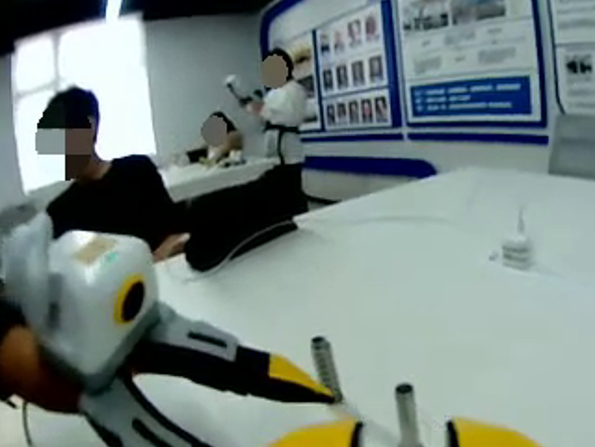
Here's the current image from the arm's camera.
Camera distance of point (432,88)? The camera is 2570 millimetres from point (432,88).
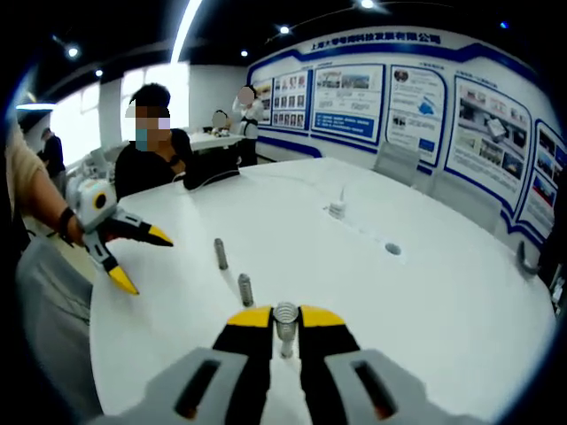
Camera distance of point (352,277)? The camera is 290 millimetres from point (352,277).
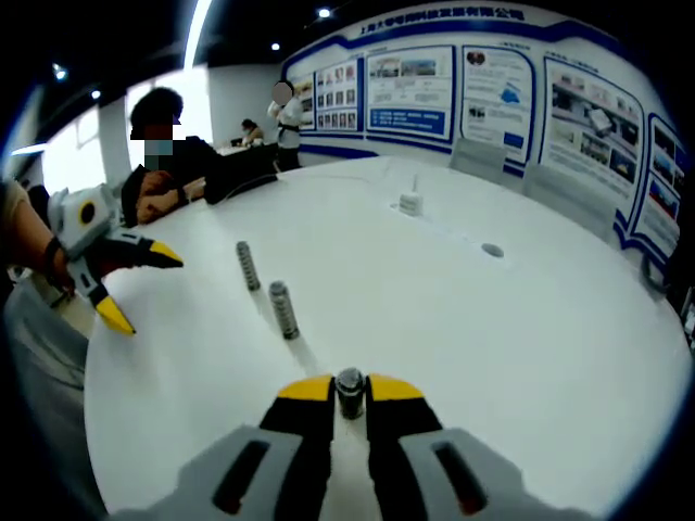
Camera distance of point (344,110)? The camera is 2600 millimetres from point (344,110).
